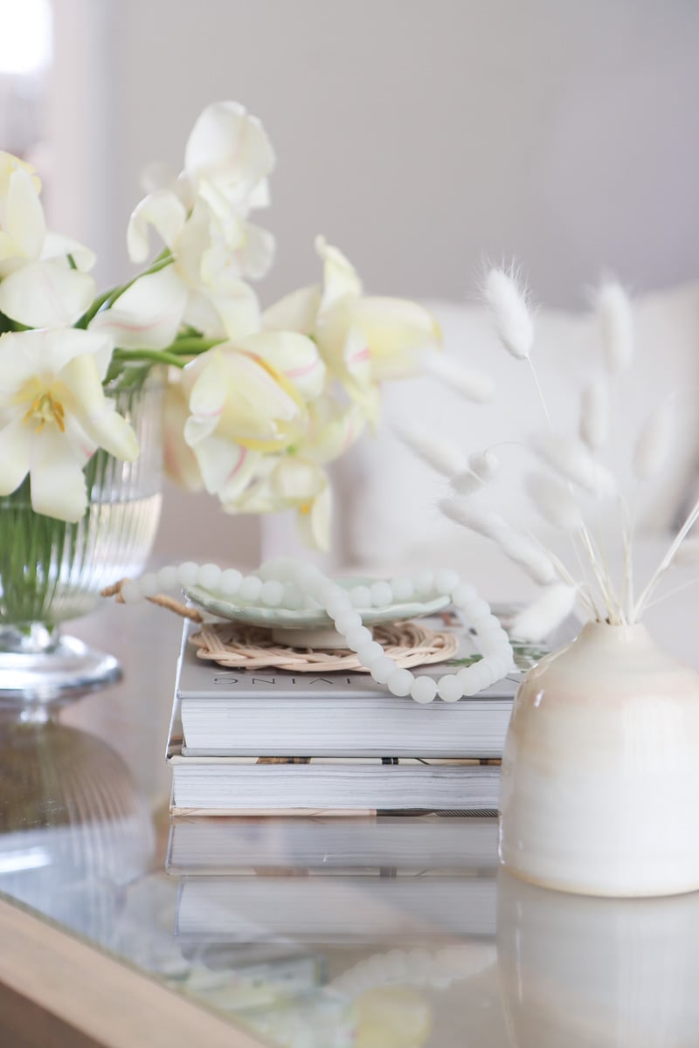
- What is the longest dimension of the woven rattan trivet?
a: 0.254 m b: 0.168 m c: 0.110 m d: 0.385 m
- b: 0.168 m
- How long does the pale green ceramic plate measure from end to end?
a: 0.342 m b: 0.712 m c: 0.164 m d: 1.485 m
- c: 0.164 m
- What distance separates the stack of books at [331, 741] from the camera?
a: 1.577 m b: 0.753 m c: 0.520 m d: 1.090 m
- d: 1.090 m
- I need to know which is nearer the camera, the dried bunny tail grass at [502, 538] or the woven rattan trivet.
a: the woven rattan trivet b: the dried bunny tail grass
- b: the dried bunny tail grass
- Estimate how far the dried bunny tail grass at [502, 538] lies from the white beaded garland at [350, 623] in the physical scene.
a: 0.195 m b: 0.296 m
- a: 0.195 m
